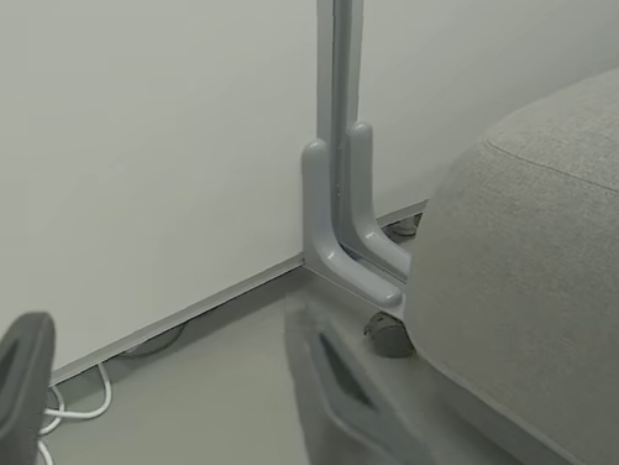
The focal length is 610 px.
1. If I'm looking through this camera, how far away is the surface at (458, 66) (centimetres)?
93.8 cm.
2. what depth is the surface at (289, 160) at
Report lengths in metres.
0.792 m.
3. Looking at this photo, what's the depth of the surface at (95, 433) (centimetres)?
68.9 cm.
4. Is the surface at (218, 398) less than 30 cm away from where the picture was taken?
No.
